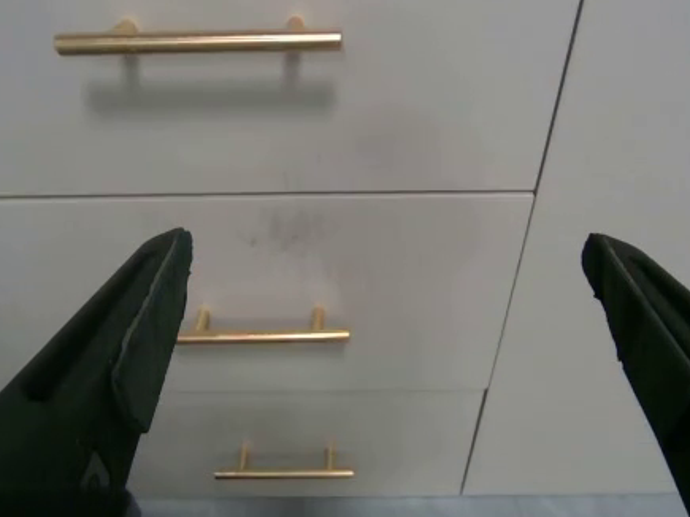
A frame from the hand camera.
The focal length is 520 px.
The distance between the camera and the point at (302, 435) comes out to 598 millimeters.
The camera sees the point at (567, 126) at a depth of 364 millimeters.
The point at (400, 371) appears at a camera distance of 522 millimeters.
The point at (398, 127) sits 361 millimeters from the camera.
The depth of the point at (92, 10) is 298 millimeters.
Seen from the camera, the point at (541, 395) lies at a depth of 586 millimeters.
The point at (446, 390) sits 549 millimeters from the camera.
